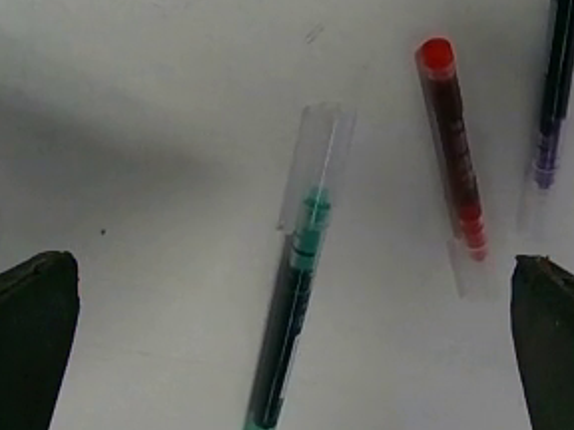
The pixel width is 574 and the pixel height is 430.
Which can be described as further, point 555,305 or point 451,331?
point 451,331

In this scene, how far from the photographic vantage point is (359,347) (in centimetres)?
31.5

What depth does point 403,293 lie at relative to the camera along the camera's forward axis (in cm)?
31.5

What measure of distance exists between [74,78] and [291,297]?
113 mm

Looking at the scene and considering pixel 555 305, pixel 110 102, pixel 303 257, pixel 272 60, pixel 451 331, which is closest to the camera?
pixel 555 305

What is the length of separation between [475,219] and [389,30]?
0.333ft

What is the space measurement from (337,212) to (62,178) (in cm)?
10.1

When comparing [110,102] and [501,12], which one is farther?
[501,12]

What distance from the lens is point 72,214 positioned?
0.657ft

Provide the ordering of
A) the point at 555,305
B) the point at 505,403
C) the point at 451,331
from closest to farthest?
1. the point at 555,305
2. the point at 451,331
3. the point at 505,403

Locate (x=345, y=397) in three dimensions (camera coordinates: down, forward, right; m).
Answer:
(0.076, 0.330, 0.025)

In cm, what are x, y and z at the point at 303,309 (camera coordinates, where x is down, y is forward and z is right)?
(3.2, 26.8, 0.6)

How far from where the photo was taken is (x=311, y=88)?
226 mm

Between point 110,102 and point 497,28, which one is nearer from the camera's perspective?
point 110,102

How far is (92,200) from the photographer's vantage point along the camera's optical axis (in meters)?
0.20

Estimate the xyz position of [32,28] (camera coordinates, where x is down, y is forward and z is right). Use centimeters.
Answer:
(-4.0, 16.9, -5.5)

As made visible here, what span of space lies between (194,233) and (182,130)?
0.117 feet

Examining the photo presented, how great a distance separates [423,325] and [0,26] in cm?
22.8

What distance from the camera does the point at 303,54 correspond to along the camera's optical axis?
0.714ft

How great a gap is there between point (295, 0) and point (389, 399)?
0.21 meters

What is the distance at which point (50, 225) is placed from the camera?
0.20 m

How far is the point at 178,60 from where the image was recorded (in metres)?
0.19

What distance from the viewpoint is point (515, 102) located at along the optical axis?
291mm
